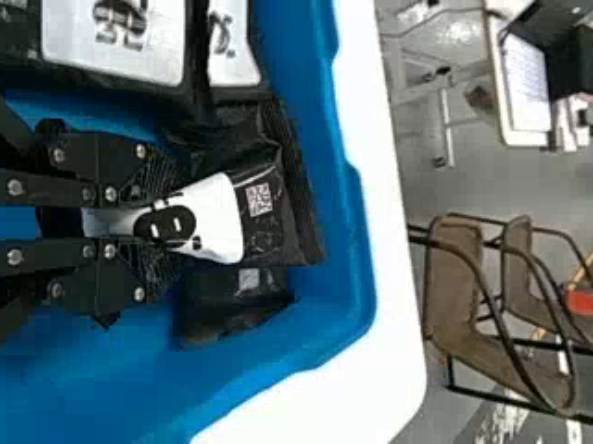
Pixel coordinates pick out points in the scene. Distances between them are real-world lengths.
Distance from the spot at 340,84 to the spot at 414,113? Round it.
The direct distance between the spot at 414,113 and the spot at 340,84 works out to 176 centimetres.
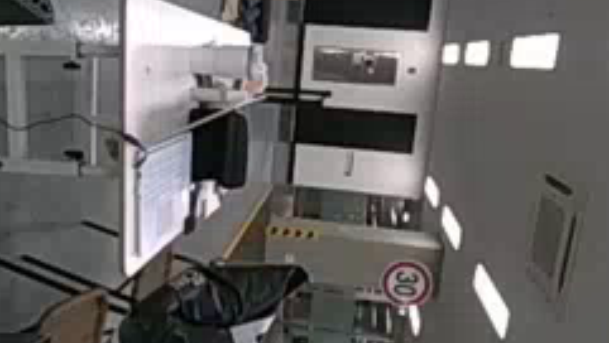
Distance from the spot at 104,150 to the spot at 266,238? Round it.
The direct distance between the spot at 266,238 and the spot at 104,150 works out to 593 centimetres.
